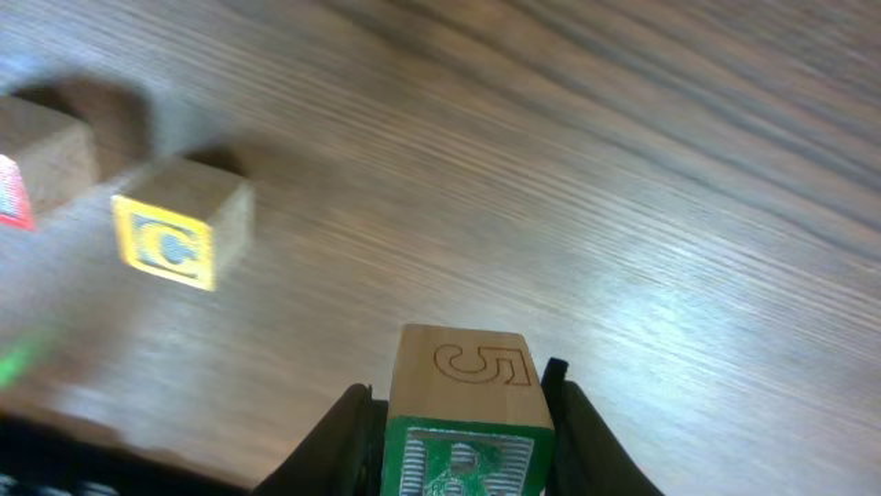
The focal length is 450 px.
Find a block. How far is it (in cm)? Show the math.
Location: (470, 429)
Opposite edges: (390, 409), (551, 422)
Apparent size = sqrt((551 - 390)**2 + (422 - 409)**2) = 162 px
Physical size ~ 2.7 cm
Distance from the camera = focal length * physical size / apparent size = 450 * 2.7 / 162 = 7.5 cm
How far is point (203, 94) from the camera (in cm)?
14.5
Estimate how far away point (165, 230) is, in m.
0.141
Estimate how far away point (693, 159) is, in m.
0.137
